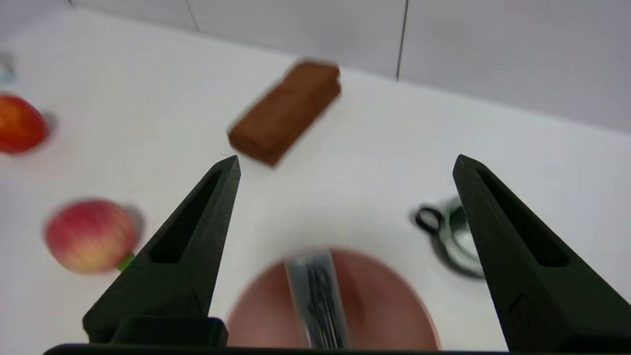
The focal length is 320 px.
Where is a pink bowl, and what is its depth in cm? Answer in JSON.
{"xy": [388, 321], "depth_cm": 25.8}
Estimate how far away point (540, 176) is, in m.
0.385
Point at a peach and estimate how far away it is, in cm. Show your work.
Position in the image: (88, 230)
Opposite edges: (87, 200), (94, 272)
Apparent span = √((94 - 87)² + (272 - 200)²) = 72 px
Physical span ≈ 7.1 cm
Distance from the camera = focal length · physical span / apparent span = 320 · 7.1 / 72 = 31.6 cm
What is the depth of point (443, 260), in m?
0.329
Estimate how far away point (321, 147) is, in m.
0.438
